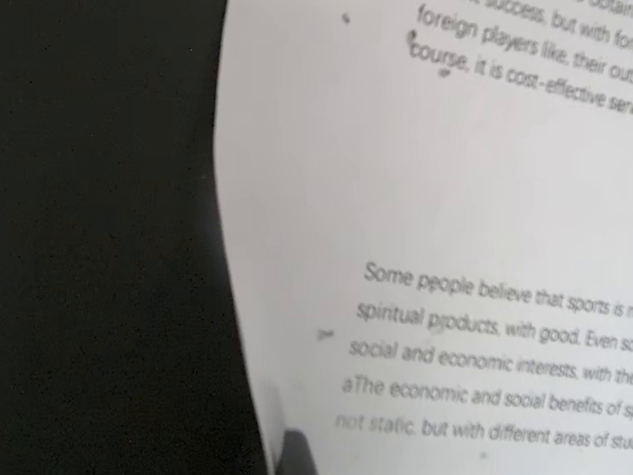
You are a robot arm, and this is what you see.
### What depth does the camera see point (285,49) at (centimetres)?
8.8 cm.

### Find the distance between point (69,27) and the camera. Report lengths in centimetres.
7.8 cm.

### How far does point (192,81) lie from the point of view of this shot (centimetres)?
8.6 cm.

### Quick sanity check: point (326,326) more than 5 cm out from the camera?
Yes.

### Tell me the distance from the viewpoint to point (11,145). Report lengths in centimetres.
7.9 cm.

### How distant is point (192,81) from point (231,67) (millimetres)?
6 mm.

